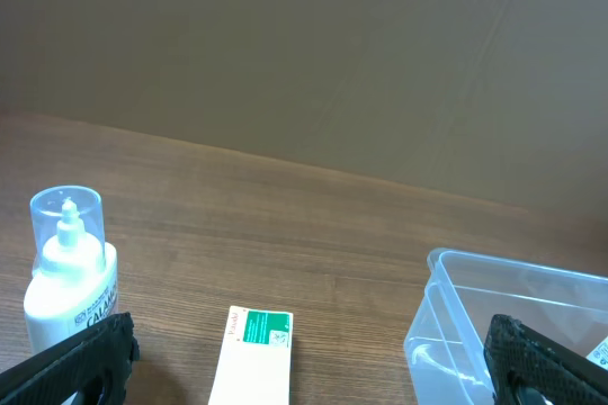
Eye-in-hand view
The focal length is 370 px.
Input: How far is the small bottle from the fingertips along the camera's axes (x right, y up, z backward)? Express x, y, z in inches as the signed offset from the fingertips to it.
Output: [-4.9, -0.6, -3.6]
